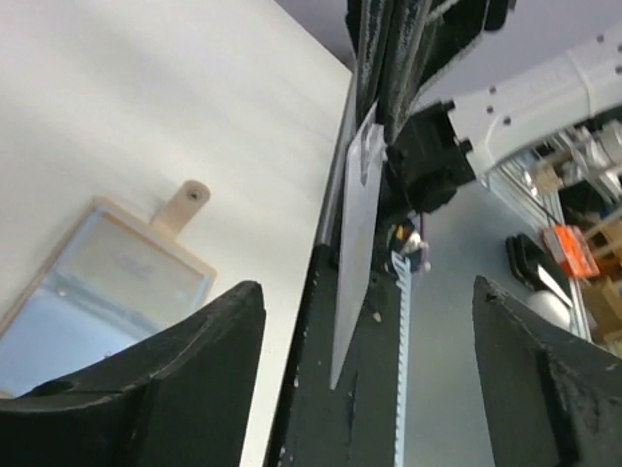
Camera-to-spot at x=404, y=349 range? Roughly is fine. 0.53 m
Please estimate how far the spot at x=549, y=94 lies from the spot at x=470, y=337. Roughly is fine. 0.31 m
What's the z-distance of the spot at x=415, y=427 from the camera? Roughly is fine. 0.49 m
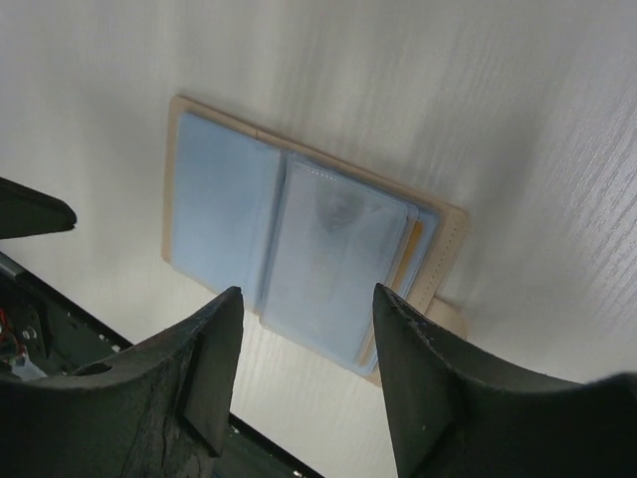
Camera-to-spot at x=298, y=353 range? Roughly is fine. 0.23 m
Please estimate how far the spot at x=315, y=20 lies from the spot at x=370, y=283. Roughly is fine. 0.11 m
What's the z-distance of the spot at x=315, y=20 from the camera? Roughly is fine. 0.15 m
